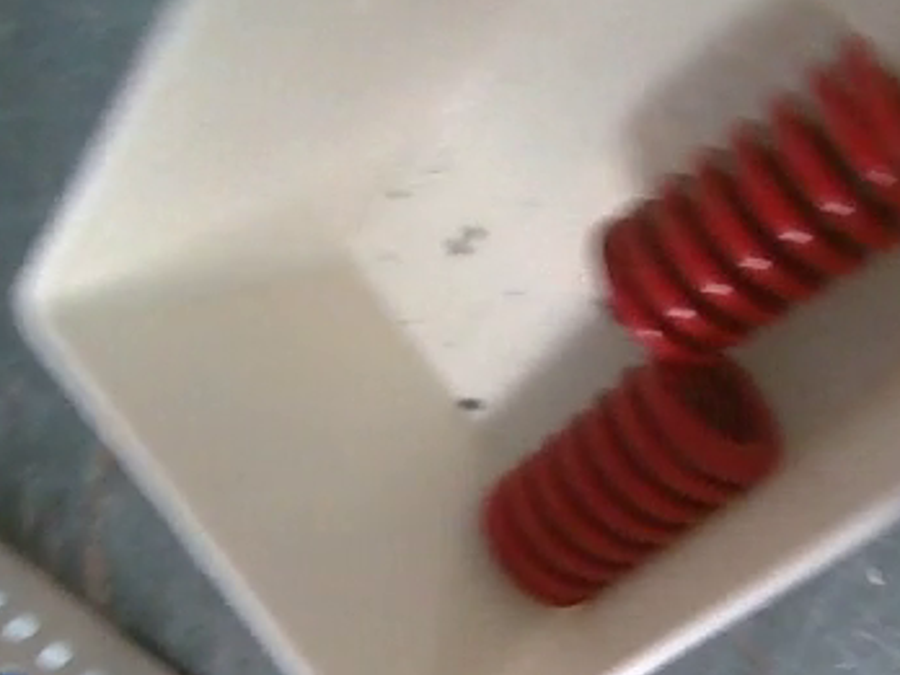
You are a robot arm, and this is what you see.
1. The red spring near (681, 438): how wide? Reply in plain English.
It's about 2.7 centimetres across.
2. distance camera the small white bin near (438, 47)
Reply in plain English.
18.9 centimetres or so.
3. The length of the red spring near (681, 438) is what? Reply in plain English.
Roughly 5.8 centimetres at its longest.
